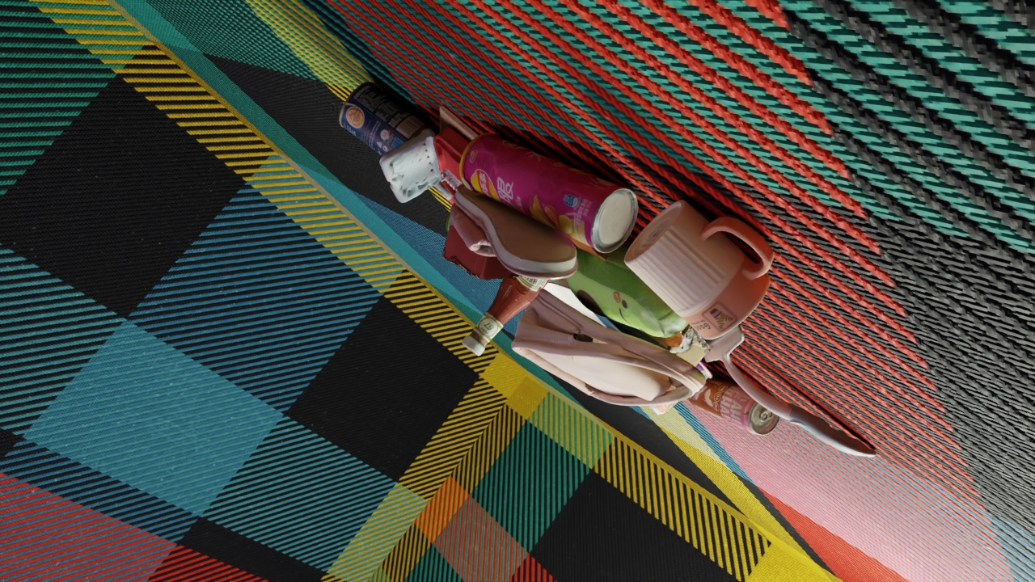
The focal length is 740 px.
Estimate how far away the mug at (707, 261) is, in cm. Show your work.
Edges: (656, 216), (754, 309)
Actual span across the line of sight ≈ 12.2 cm
Span in pixels = √((754 − 656)² + (309 − 216)²) = 135 px
Depth = focal length × actual span / span in pixels = 740 × 12.2 / 135 = 66.9 cm
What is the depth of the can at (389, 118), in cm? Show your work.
Edges: (353, 91), (414, 137)
Actual span across the line of sight ≈ 10.6 cm
Span in pixels = √((414 − 353)² + (137 − 91)²) = 76 px
Depth = focal length × actual span / span in pixels = 740 × 10.6 / 76 = 103.2 cm
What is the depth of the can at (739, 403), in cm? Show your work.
Edges: (702, 390), (777, 425)
Actual span across the line of sight ≈ 12.2 cm
Span in pixels = √((777 − 702)² + (425 − 390)²) = 83 px
Depth = focal length × actual span / span in pixels = 740 × 12.2 / 83 = 108.8 cm
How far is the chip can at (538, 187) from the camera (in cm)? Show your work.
Edges: (460, 160), (633, 230)
Actual span across the line of sight ≈ 20.1 cm
Span in pixels = √((633 − 460)² + (230 − 160)²) = 187 px
Depth = focal length × actual span / span in pixels = 740 × 20.1 / 187 = 79.5 cm
